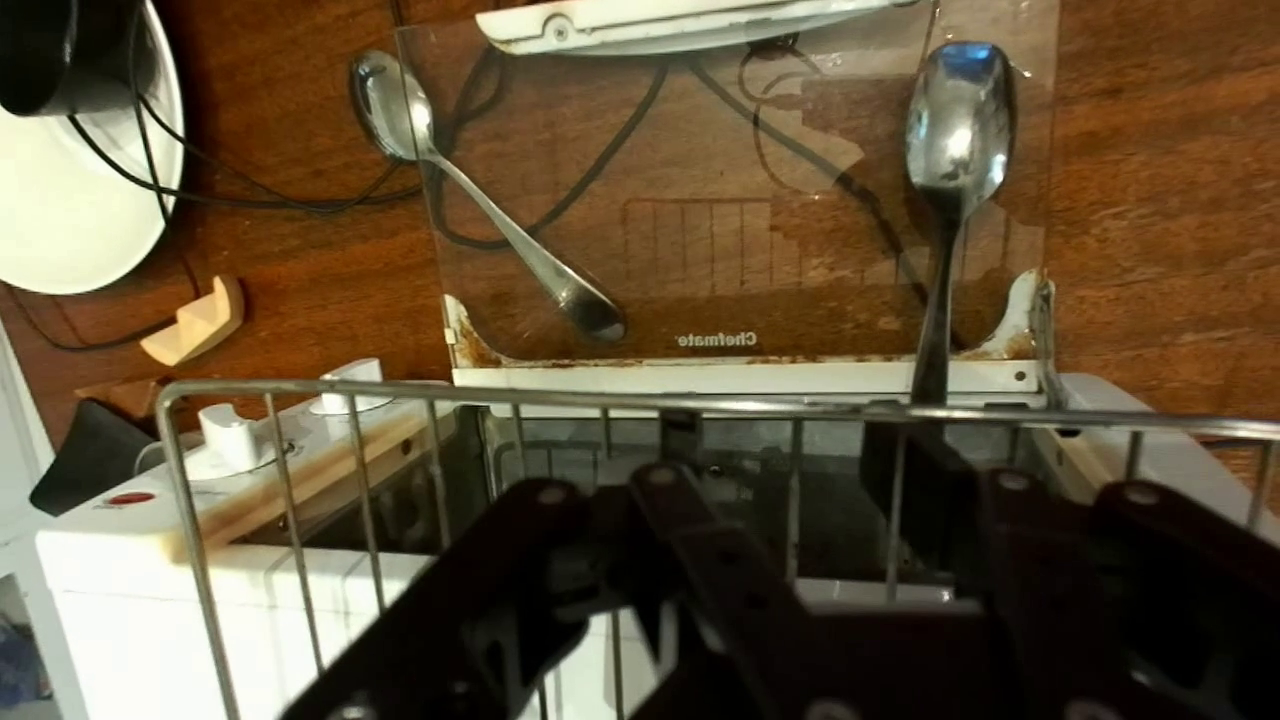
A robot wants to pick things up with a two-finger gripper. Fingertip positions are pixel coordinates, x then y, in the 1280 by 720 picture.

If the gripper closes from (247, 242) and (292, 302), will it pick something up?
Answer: No

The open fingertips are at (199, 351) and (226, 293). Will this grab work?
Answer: No

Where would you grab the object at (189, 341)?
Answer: [[189, 291], [234, 354]]

